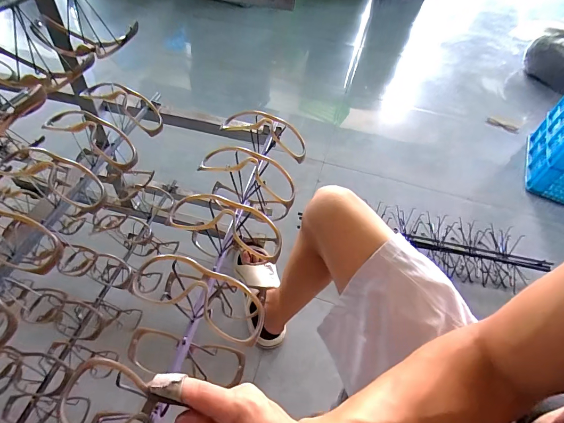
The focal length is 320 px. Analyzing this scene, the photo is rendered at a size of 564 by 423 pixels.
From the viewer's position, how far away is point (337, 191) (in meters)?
0.503

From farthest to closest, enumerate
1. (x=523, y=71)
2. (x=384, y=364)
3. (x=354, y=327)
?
(x=523, y=71) → (x=354, y=327) → (x=384, y=364)

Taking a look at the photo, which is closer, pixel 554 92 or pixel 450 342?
pixel 450 342

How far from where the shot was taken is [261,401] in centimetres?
26.2

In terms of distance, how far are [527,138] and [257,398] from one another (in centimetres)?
178.8

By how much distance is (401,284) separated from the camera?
0.437 m

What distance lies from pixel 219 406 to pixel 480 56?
9.379 ft

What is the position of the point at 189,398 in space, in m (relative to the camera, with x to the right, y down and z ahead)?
(-0.071, 0.143, 0.242)

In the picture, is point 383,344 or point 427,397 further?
point 383,344

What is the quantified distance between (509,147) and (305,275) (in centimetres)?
144.5

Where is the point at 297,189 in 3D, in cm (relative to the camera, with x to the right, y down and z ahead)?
(4.9, -7.4, 110.6)

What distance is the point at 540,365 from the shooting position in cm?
27.6

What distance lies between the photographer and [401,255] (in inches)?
17.84

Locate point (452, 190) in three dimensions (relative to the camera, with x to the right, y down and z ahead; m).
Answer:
(0.679, -0.083, 1.350)

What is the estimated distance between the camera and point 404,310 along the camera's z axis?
42.9 centimetres

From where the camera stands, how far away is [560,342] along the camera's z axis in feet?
0.852

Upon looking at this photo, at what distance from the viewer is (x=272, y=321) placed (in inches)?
28.99

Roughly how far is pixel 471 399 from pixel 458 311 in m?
0.153

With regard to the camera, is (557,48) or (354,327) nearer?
(354,327)

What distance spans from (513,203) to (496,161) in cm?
33.0

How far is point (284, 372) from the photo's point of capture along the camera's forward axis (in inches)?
29.87

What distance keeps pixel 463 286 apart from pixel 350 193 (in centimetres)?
66.6

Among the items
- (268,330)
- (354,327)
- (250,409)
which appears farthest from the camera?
(268,330)
